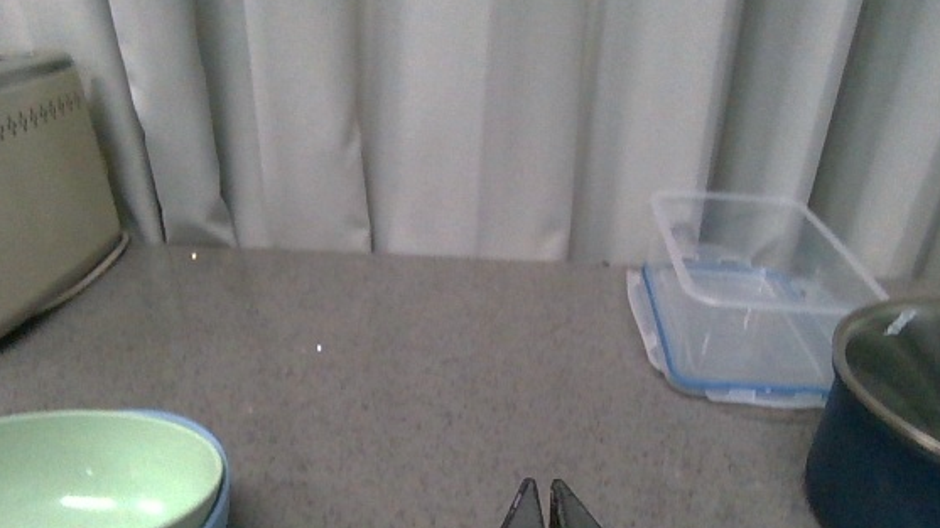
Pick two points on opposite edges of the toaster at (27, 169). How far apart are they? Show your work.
Real size: about 21.4 cm
Opposite edges: (27, 54), (27, 319)
Size in pixels = 319 - 54 = 265 px
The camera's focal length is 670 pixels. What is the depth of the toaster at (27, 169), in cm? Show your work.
Depth = focal length * real size / size in pixels = 670 * 21.4 / 265 = 54.1 cm
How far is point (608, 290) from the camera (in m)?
0.612
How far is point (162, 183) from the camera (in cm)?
64.9
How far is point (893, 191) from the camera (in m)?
0.616
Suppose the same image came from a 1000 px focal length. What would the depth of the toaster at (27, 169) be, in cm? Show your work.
Depth = focal length * real size / size in pixels = 1000 * 21.4 / 265 = 80.8 cm
